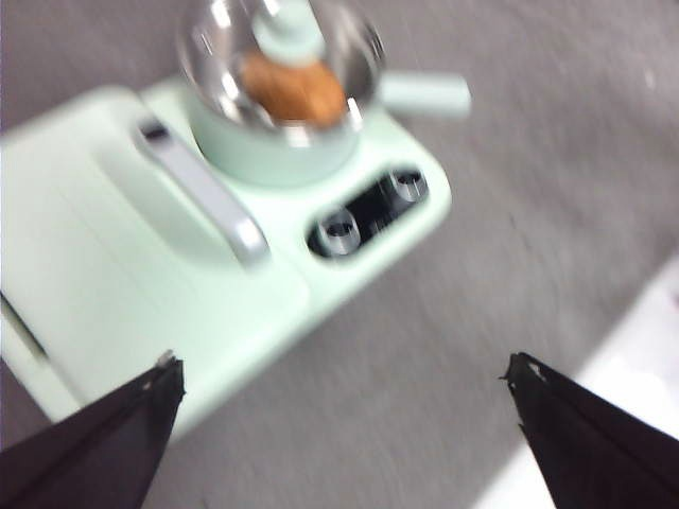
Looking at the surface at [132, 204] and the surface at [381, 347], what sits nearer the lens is the surface at [132, 204].
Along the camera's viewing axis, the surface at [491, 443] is 42.8 cm out.
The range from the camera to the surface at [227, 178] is 41.3 cm.
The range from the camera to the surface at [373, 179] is 44.3 cm.
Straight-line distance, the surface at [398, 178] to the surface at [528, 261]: 17.9 cm.
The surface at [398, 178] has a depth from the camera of 43.3 cm.
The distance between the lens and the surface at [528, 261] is 50.7 cm.
